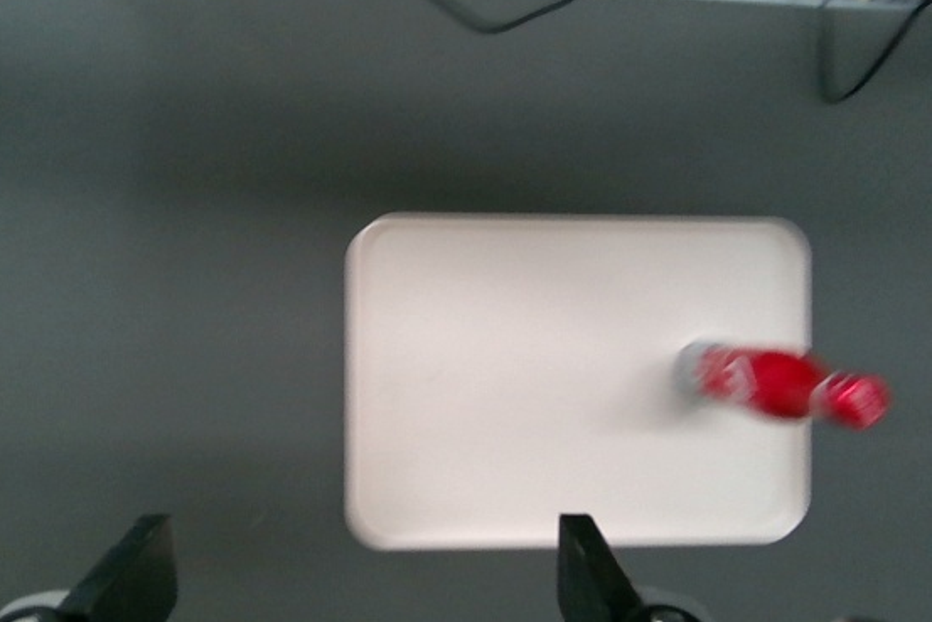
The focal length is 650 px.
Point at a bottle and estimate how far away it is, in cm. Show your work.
Location: (769, 381)
Opposite edges: (778, 417), (788, 352)
Size in pixels = √((788 − 778)² + (417 − 352)²) = 66 px
True size ≈ 4.6 cm
Depth = focal length × true size ÷ size in pixels = 650 × 4.6 ÷ 66 = 45.3 cm
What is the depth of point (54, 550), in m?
0.516
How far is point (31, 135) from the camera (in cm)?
52.1
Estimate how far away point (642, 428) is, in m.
0.540
